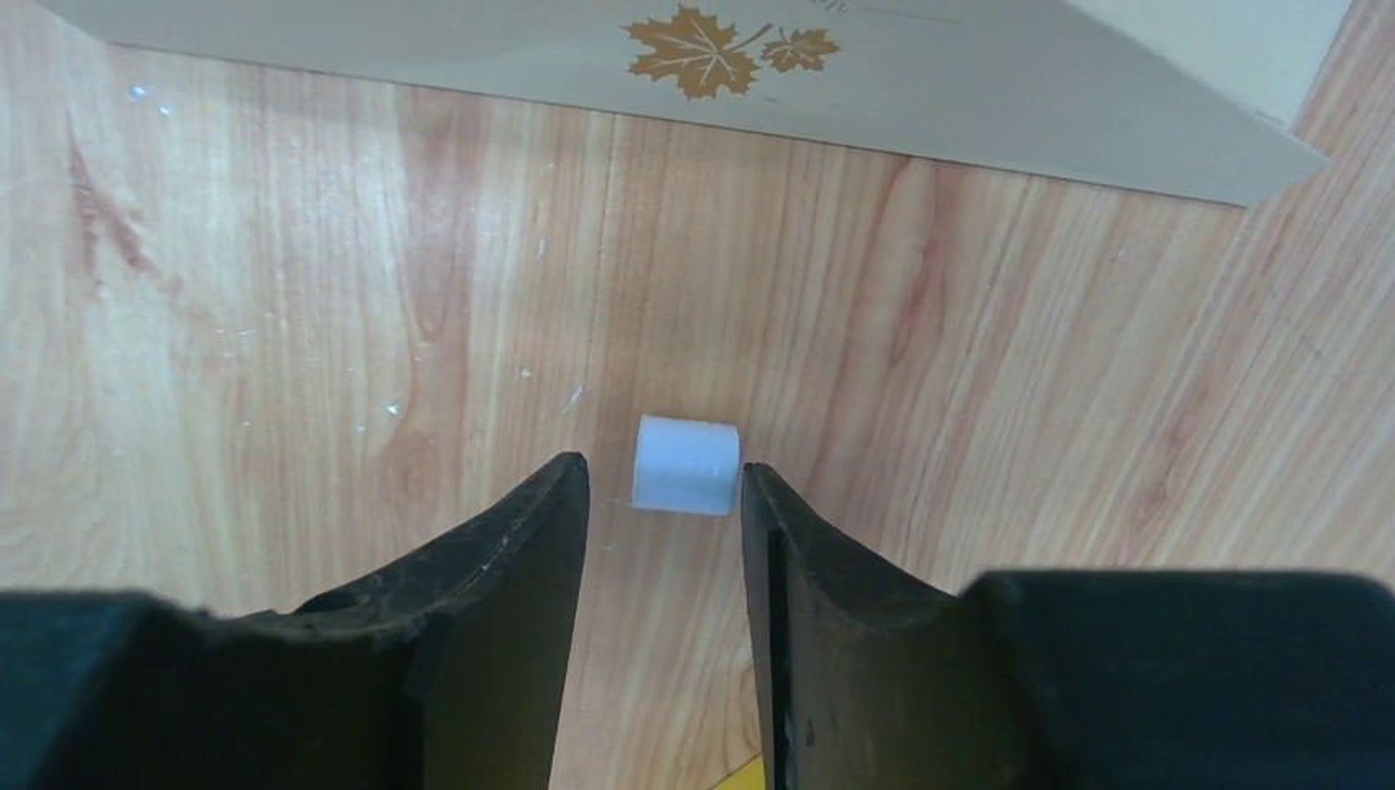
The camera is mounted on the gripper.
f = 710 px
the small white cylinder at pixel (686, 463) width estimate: 2 centimeters
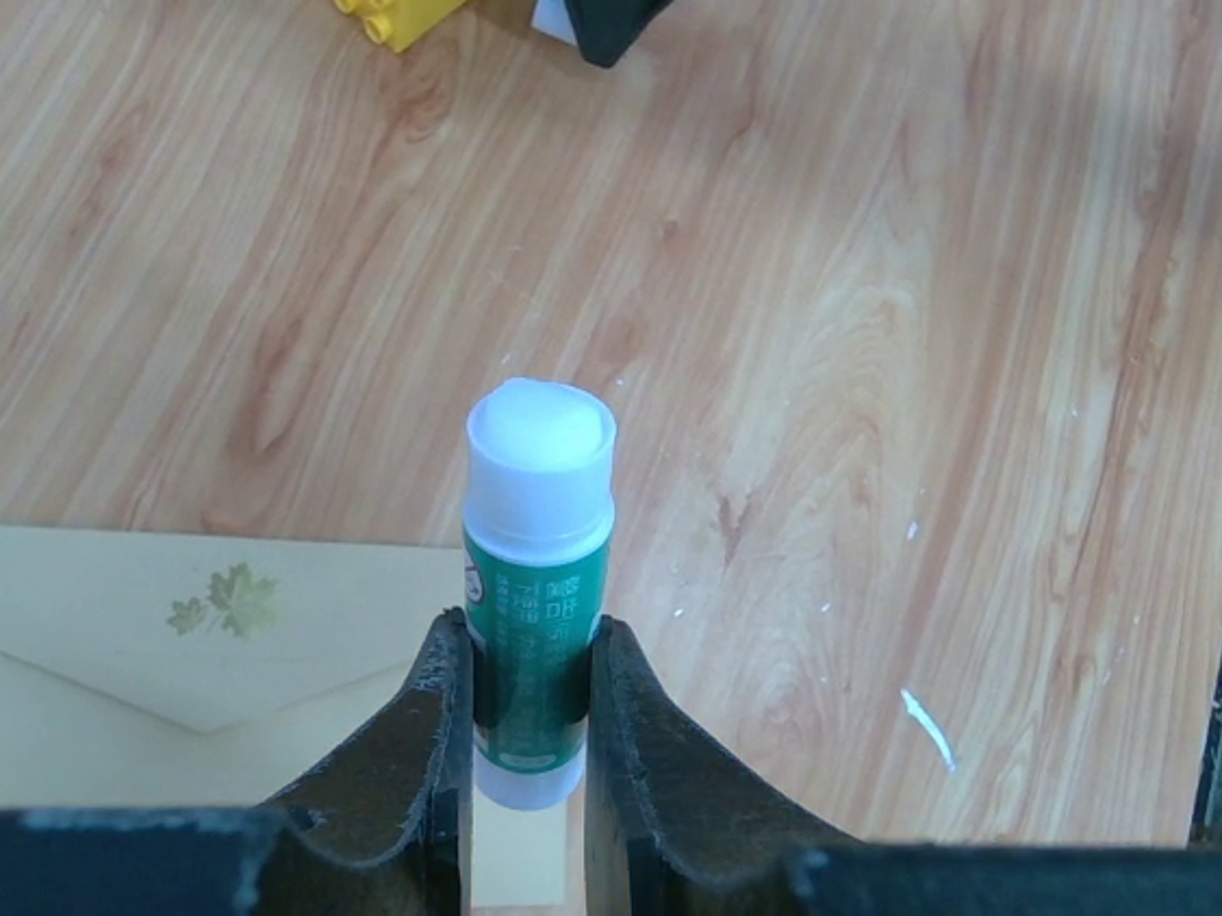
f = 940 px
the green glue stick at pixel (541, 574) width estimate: 2 centimeters
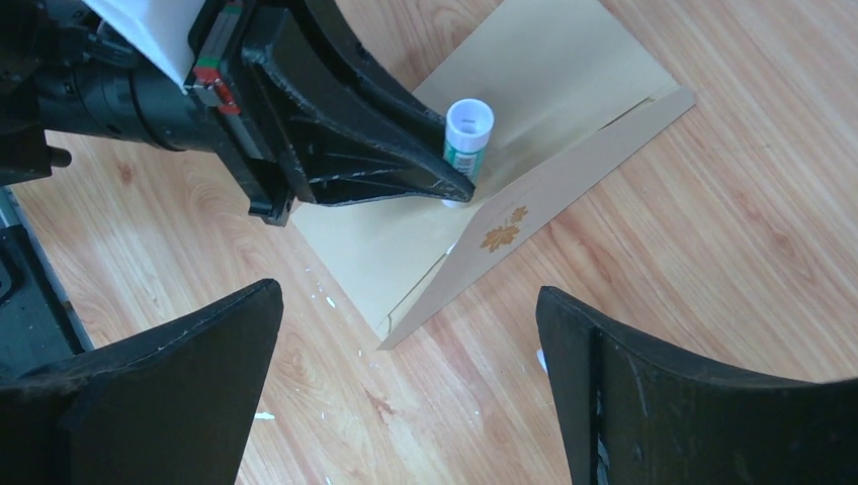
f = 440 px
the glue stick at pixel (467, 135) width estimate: 2 centimeters
